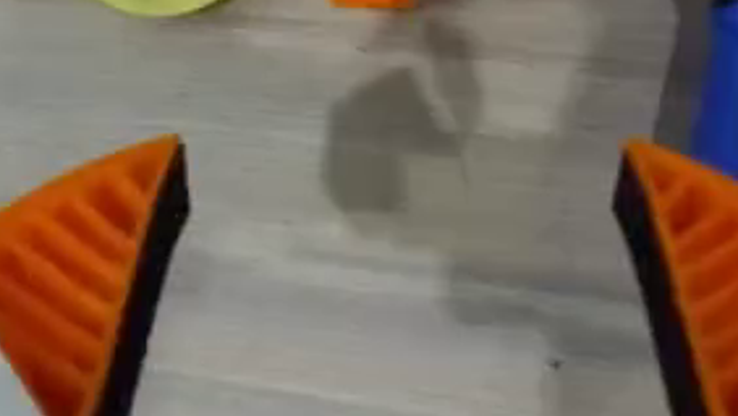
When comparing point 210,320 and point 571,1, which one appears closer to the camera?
point 571,1

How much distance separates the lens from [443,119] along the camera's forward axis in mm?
378

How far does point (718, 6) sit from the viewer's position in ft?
1.087

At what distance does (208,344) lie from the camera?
1.336 feet

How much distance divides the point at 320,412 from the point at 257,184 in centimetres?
9.8

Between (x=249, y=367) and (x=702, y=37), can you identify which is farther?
(x=249, y=367)

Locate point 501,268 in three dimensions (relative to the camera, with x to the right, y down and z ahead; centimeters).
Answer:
(5.3, 2.4, 38.7)

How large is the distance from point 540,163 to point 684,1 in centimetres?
8.3

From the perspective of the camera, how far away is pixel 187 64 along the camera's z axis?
0.386m

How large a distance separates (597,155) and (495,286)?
0.218 ft

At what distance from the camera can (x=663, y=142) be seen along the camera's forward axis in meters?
0.370

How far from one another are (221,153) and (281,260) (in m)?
0.050

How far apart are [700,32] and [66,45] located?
253 millimetres

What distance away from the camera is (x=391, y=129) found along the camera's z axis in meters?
0.381

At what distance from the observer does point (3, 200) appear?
0.405 metres

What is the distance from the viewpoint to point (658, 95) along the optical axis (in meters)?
0.367

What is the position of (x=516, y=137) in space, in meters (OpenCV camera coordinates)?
(0.058, -0.028, 0.377)

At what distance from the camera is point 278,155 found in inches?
15.29

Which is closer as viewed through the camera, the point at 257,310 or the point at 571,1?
the point at 571,1

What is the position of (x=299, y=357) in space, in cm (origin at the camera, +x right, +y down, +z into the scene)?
(-2.9, 6.1, 40.4)

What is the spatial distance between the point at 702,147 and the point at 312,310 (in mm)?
166
